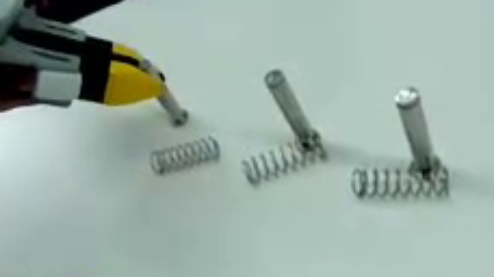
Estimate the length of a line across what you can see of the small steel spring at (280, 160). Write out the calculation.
Real span ≈ 5.1 cm
Opposite edges: (245, 174), (320, 146)
Span in the image = sqrt((320 - 245)^2 + (174 - 146)^2) = 80 px
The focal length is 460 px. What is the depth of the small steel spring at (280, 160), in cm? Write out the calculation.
Depth = focal length * real span / span in the image = 460 * 5.1 / 80 = 29.3 cm
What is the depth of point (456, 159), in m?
0.24
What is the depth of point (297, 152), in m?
0.28
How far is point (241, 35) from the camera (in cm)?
41.5
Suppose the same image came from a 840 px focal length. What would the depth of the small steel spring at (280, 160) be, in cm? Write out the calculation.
Depth = focal length * real span / span in the image = 840 * 5.1 / 80 = 53.5 cm
